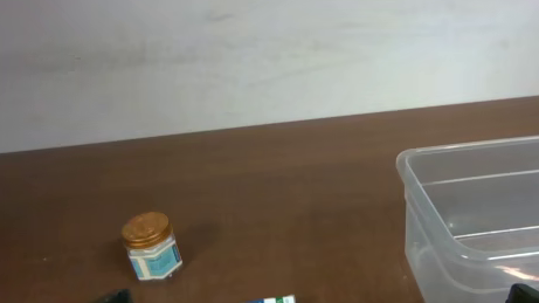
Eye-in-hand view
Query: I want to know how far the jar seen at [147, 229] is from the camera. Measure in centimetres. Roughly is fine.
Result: 32 centimetres
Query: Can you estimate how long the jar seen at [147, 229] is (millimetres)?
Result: 60 millimetres
